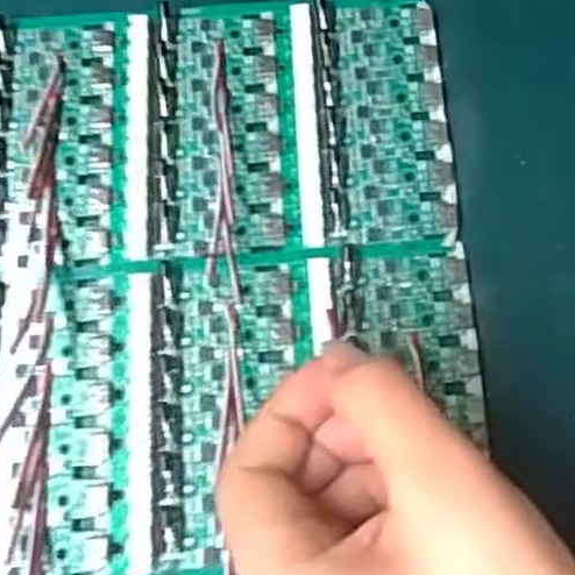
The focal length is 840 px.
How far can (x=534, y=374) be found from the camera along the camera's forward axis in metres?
0.295

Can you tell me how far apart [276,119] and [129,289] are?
0.082m

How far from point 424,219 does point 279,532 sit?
127 millimetres

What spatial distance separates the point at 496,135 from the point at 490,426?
0.347 feet

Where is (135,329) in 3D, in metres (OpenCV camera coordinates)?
(-0.052, 0.013, 0.303)

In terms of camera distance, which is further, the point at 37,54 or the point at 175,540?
the point at 37,54

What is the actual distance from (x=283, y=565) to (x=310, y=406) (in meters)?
0.047

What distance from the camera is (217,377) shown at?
301mm

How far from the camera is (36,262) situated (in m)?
0.313

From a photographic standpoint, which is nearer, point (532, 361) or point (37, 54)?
point (532, 361)

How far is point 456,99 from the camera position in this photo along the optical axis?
0.311 m

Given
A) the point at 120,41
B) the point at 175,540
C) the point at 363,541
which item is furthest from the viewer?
the point at 120,41

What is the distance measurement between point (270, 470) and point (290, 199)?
0.349ft

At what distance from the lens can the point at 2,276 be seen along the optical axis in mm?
312

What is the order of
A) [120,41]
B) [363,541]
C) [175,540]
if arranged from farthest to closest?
[120,41] > [175,540] > [363,541]

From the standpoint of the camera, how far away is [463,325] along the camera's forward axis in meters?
0.298

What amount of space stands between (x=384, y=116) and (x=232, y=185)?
6.3cm

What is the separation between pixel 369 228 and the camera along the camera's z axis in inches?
12.01

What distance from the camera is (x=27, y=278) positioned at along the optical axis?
31.2 cm

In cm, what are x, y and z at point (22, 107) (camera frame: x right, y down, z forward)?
(-10.0, -6.9, 32.1)

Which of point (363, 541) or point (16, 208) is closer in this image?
point (363, 541)

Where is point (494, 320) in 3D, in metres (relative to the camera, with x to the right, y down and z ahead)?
(0.074, 0.011, 0.298)

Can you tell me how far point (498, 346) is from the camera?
29.7 centimetres
